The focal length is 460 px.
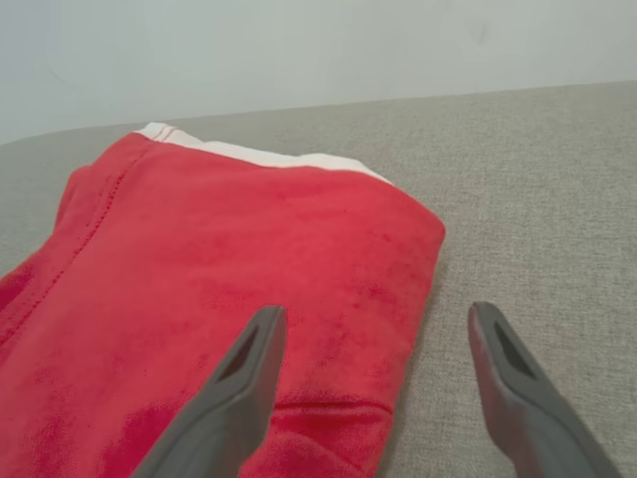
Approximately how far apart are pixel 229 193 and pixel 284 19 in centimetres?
42.9

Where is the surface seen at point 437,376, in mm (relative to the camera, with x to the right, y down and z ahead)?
(41, 48, 153)

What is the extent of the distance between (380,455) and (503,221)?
0.407ft

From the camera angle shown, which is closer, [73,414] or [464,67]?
[73,414]

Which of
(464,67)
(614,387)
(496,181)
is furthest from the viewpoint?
(464,67)

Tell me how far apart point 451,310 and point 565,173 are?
0.358ft

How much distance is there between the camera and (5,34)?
70.4 cm

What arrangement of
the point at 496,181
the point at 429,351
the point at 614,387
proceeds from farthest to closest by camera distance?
1. the point at 496,181
2. the point at 429,351
3. the point at 614,387

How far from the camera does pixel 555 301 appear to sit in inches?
6.43

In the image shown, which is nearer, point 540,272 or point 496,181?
point 540,272

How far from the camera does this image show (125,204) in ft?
0.66

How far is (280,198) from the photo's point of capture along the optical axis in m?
0.18

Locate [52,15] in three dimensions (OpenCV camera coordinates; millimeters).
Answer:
(-323, -271, 660)

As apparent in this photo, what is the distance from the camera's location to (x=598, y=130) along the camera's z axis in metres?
0.26

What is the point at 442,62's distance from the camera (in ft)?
1.68

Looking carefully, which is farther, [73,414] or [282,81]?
[282,81]

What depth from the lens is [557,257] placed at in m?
0.18

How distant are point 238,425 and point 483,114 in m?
0.29

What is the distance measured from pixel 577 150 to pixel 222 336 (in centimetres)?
21.2

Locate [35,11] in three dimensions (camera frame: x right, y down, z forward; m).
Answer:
(-0.348, -0.278, 0.667)

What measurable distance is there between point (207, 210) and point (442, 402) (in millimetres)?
110

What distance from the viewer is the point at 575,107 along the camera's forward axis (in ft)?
0.97

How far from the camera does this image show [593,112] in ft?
0.92
